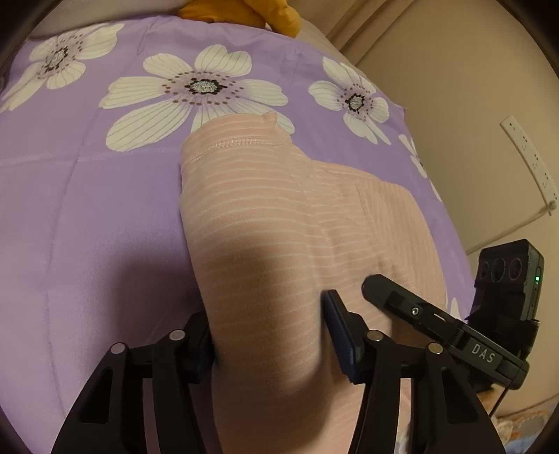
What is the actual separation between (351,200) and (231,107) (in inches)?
6.51

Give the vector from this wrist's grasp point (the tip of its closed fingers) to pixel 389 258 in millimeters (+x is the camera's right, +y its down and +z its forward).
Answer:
(86, -20, 19)

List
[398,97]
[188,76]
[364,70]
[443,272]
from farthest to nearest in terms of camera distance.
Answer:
1. [364,70]
2. [398,97]
3. [443,272]
4. [188,76]

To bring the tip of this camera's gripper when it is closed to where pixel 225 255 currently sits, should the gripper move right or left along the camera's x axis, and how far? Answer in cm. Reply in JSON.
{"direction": "left", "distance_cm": 2.2}

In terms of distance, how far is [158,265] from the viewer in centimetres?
11.0

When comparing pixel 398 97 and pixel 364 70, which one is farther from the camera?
pixel 364 70

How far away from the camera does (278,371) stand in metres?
0.078

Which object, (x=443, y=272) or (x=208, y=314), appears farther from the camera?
(x=443, y=272)

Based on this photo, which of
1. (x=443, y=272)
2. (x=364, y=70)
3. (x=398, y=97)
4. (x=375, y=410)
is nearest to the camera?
(x=375, y=410)

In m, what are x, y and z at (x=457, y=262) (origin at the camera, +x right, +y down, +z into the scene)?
(0.372, 0.048, 0.332)

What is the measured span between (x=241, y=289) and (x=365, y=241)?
10.2 centimetres

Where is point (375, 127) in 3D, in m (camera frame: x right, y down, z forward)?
(0.222, -0.258, 0.411)

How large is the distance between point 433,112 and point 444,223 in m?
0.728

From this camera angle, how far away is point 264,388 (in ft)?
0.251

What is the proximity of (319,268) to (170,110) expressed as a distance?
0.196m

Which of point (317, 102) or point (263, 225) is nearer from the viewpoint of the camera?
point (263, 225)

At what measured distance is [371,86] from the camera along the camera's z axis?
39.0 centimetres

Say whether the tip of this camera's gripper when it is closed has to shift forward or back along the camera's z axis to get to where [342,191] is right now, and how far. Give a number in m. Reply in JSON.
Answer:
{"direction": "forward", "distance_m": 0.036}

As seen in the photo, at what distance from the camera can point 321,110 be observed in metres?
0.307

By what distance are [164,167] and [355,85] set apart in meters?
0.426

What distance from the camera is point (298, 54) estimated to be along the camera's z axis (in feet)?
0.906

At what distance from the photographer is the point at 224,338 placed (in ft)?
0.270

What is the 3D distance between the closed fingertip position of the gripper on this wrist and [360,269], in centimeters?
5.8

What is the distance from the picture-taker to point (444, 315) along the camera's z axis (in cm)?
9.7

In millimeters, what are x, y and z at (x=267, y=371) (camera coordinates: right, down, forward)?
(-5, 55, 78)

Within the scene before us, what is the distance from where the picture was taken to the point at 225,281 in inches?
3.38

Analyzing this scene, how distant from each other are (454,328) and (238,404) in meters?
0.124
